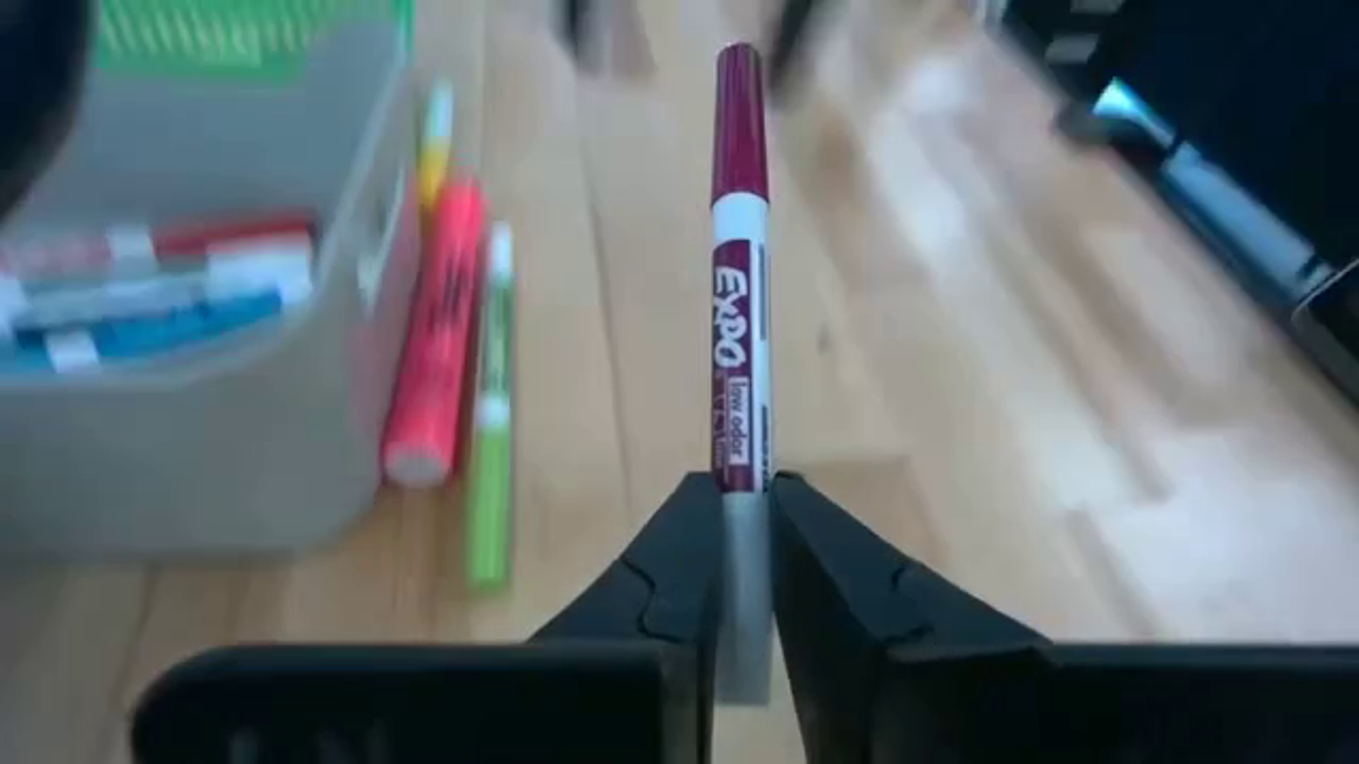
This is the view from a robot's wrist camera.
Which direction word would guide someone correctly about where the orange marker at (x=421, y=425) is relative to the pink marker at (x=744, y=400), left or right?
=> left
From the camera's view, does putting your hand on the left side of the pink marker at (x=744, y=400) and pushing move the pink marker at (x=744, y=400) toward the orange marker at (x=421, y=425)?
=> no
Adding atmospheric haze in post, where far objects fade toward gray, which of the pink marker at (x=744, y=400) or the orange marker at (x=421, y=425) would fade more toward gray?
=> the orange marker
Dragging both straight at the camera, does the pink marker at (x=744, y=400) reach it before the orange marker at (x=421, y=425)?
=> yes
